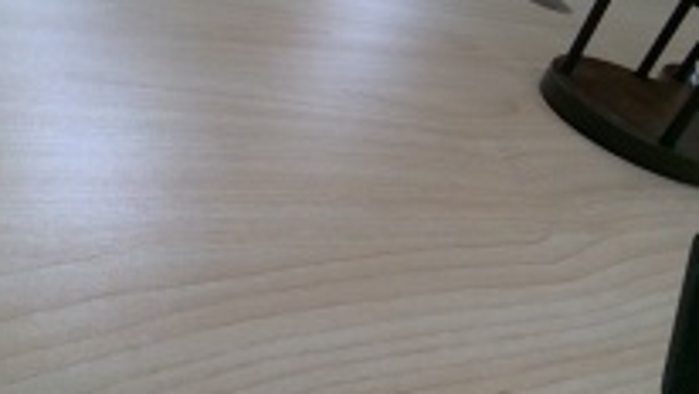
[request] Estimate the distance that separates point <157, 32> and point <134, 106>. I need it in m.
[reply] 0.066
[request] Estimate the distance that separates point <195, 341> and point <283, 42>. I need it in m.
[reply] 0.197
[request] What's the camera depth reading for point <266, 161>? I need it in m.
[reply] 0.245
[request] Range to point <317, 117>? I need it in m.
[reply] 0.285
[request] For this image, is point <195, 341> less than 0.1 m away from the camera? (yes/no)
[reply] No.
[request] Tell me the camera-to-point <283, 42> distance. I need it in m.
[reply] 0.335
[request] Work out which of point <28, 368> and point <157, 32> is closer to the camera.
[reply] point <28, 368>
